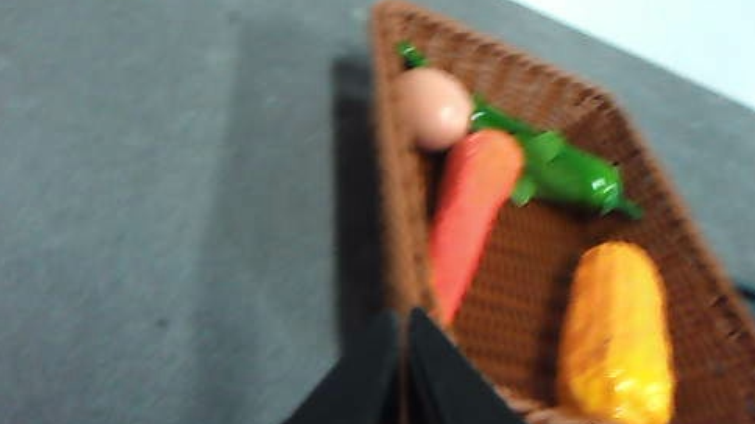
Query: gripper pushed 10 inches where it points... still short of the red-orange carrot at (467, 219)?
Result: no
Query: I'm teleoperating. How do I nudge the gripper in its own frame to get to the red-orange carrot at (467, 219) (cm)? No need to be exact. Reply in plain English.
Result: In the end effector's own frame, reaching the red-orange carrot at (467, 219) takes a move of 3 centimetres to the right, 7 centimetres down and 20 centimetres forward.
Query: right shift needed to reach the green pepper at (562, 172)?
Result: yes
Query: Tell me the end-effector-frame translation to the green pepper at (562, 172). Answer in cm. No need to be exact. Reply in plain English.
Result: In the gripper's own frame, the offset from the fingertips to the green pepper at (562, 172) is 9 centimetres to the right, 8 centimetres down and 28 centimetres forward.
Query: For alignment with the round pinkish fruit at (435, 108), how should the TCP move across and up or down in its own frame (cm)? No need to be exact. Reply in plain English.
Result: Aligning the claw with the round pinkish fruit at (435, 108) in the gripper's own frame takes 2 centimetres to the right and 4 centimetres down.
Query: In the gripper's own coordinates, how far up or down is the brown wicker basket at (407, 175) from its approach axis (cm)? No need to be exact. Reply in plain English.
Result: For the arm to point straight at the brown wicker basket at (407, 175), its up/down shift in the end effector's frame is 4 centimetres down.
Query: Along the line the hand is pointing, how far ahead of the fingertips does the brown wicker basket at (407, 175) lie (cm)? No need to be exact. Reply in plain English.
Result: In the gripper's forward direction, the gap from the tips to the brown wicker basket at (407, 175) measures 17 centimetres.
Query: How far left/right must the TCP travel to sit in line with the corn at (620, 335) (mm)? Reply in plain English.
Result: The left-right offset of the corn at (620, 335) with respect to the end effector is 90 millimetres to the right.
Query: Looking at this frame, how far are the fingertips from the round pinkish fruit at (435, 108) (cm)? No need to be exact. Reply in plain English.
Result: The gap between the jaw tips and the round pinkish fruit at (435, 108) is about 28 centimetres.
